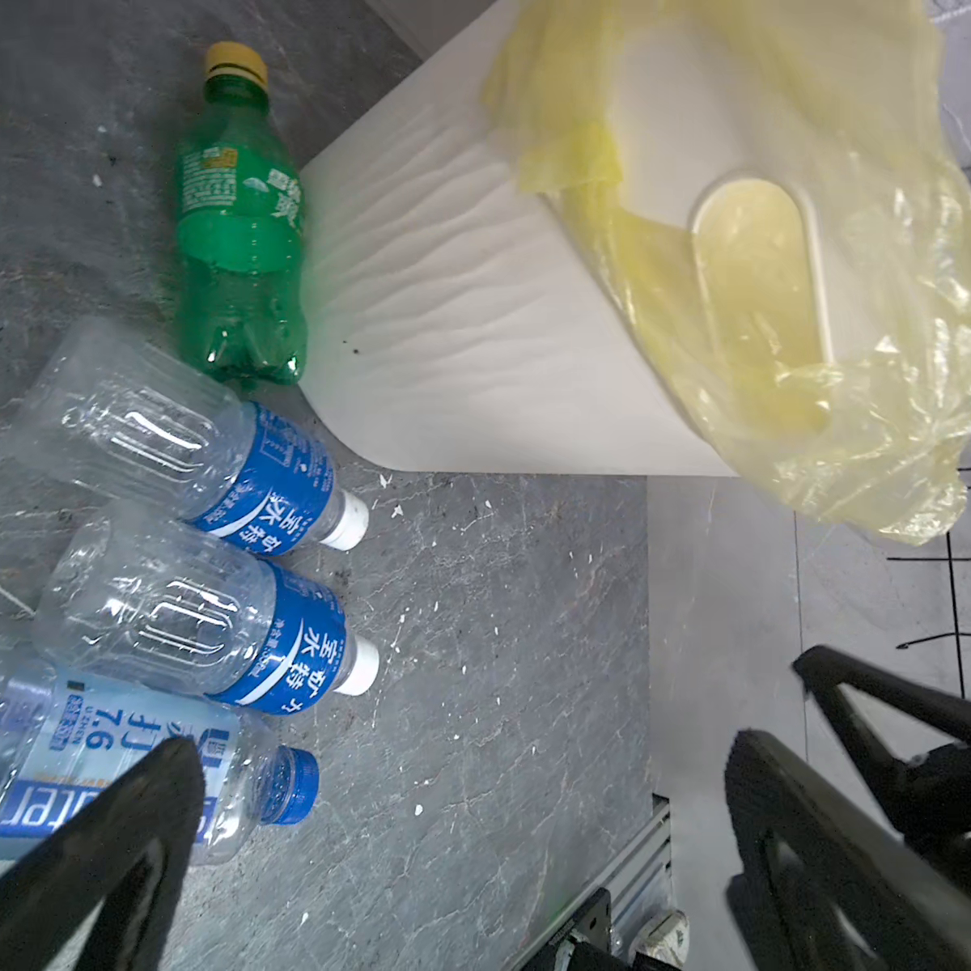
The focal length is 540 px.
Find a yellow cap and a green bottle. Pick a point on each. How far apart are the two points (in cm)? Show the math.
Yellow cap: pixel (228, 58), depth ≈ 27.4 cm
Green bottle: pixel (239, 187), depth ≈ 25.2 cm
Difference across the image ≈ 7.3 cm
Depth difference = 27.4 - 25.2 = 2.2 cm
Distance = sqrt(difference across the image^2 + depth difference^2) = sqrt(7.3^2 + 2.2^2) = 7.6 cm
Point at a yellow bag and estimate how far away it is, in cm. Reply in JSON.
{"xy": [805, 311], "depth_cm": 15.5}
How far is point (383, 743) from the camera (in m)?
0.374
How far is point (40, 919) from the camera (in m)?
0.062
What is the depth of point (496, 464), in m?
0.304
